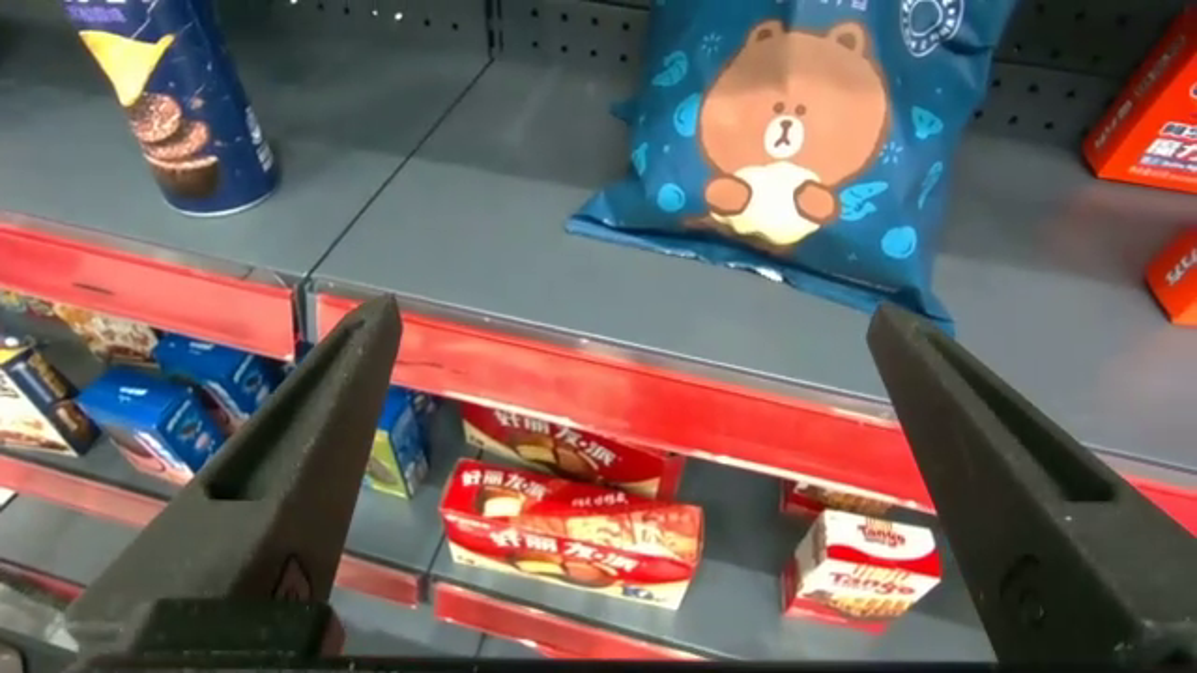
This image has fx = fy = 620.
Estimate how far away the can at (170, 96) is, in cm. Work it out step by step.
Physical span ≈ 5.8 cm
Edges: (128, 119), (232, 63)
Span in pixels = √((232 − 128)² + (119 − 63)²) = 118 px
Distance = focal length × physical span / span in pixels = 620 × 5.8 / 118 = 30.5 cm
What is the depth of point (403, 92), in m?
0.472
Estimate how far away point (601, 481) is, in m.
0.634
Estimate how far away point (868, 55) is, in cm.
29.6
